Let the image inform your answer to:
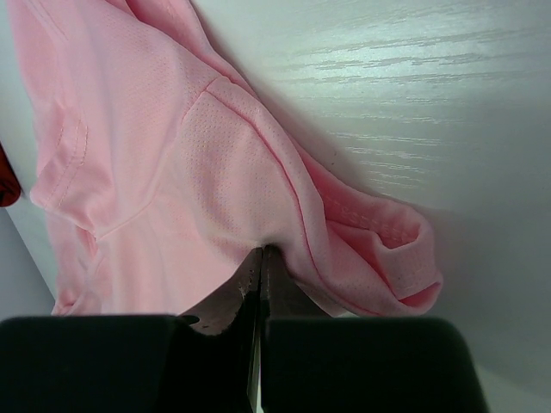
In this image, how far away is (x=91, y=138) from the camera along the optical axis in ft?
0.710

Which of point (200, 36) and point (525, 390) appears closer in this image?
point (525, 390)

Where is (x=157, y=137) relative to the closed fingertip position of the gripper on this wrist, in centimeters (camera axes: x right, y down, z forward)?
(-5.3, -5.4, 1.6)

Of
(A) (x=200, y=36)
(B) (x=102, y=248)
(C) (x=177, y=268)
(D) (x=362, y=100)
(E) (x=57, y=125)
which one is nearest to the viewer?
(D) (x=362, y=100)

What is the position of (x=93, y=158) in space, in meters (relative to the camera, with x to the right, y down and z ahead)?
(-0.124, -0.034, 0.228)

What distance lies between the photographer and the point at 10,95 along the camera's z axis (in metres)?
0.319

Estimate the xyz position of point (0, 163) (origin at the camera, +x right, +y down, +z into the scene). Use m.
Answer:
(-0.353, -0.059, 0.429)

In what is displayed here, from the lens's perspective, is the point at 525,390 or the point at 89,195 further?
the point at 89,195

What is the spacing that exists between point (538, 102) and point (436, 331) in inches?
2.63

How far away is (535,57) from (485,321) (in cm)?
7.4

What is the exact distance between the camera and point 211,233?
155mm

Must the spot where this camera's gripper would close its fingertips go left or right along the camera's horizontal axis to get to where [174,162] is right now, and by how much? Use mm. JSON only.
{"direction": "left", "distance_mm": 43}

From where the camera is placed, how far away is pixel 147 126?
0.167 meters

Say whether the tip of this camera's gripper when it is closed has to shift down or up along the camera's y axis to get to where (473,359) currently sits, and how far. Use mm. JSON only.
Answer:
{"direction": "down", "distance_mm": 30}

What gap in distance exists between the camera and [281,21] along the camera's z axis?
104 mm

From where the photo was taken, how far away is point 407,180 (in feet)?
0.331

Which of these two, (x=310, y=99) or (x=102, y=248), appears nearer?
(x=310, y=99)

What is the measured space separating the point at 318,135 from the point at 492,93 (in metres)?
0.052

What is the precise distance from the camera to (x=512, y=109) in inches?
3.01

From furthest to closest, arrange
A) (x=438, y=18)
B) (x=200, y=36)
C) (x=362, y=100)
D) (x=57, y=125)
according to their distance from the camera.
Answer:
(x=57, y=125) > (x=200, y=36) > (x=362, y=100) > (x=438, y=18)

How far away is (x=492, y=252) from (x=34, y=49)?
0.283 meters

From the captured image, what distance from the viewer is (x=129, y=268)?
25.8 centimetres

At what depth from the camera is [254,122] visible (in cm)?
12.7

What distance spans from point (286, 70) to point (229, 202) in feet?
0.188

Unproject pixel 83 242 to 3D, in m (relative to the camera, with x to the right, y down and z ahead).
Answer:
(-0.183, 0.031, 0.319)

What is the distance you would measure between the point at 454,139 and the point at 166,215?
152 mm

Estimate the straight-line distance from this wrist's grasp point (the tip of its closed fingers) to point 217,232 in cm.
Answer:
2.3
